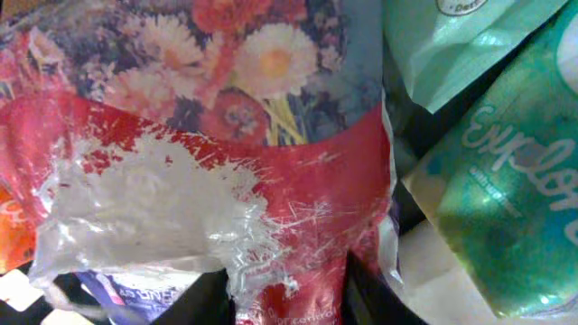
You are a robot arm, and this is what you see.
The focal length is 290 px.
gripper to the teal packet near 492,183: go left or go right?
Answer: right
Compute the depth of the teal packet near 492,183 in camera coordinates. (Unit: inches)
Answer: 3.1 in
